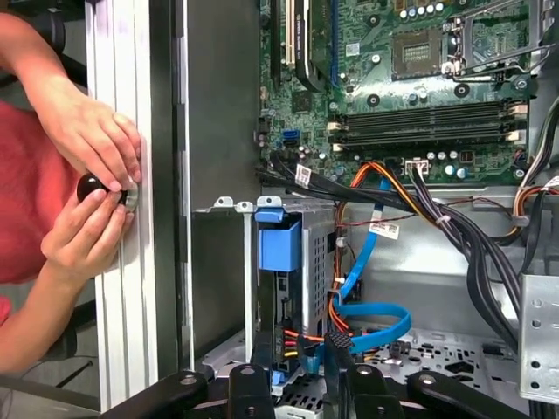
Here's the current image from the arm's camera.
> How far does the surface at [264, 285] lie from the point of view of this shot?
~23.1 centimetres
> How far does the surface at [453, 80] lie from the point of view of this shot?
~30.0 centimetres
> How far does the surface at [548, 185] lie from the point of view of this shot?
~22.5 centimetres
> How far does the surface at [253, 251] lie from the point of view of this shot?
~23.4 centimetres
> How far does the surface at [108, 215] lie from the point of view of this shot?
~43.3 centimetres
